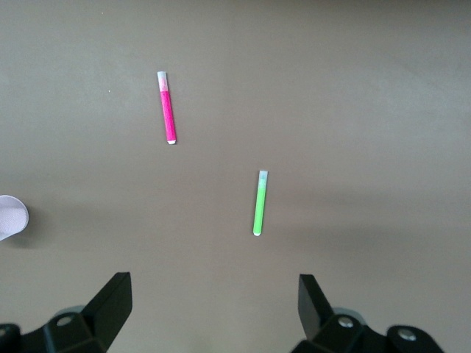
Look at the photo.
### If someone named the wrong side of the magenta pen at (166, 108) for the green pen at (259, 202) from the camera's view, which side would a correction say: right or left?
right

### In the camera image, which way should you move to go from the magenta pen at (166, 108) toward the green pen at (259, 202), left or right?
right

